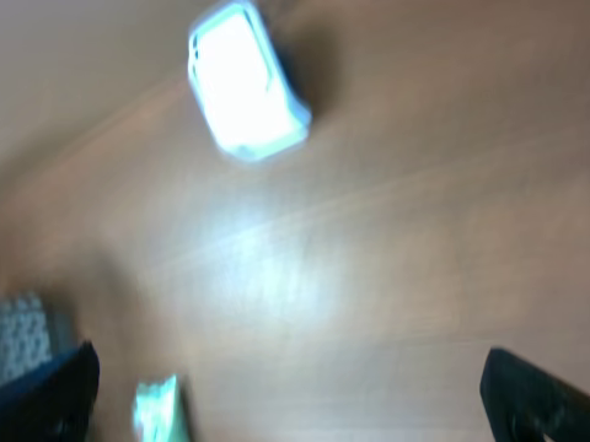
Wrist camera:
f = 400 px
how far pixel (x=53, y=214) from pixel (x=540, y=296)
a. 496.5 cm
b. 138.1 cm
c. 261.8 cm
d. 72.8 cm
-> d
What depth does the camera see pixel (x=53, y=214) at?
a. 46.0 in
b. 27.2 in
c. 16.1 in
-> b
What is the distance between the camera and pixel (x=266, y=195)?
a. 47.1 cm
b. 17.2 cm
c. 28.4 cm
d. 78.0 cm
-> a
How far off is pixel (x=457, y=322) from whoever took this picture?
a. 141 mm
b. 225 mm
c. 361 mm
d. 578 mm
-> c
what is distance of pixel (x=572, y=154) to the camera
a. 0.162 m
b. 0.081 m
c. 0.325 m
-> c
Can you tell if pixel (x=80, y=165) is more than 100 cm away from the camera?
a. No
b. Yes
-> a
